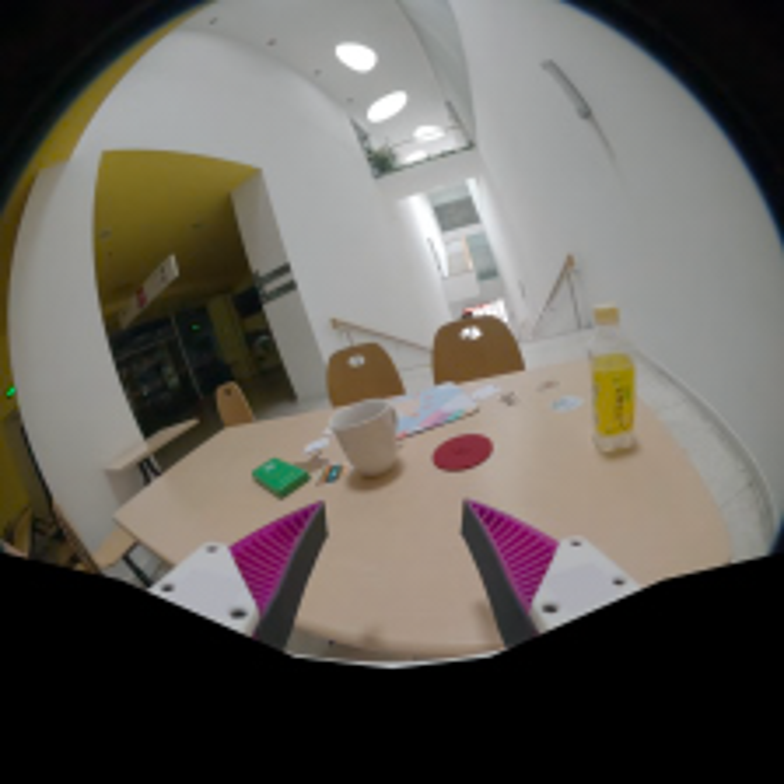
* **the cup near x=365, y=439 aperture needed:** 0.079 m
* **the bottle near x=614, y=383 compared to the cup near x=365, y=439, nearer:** The bottle
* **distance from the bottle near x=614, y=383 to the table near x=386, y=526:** 0.308 m
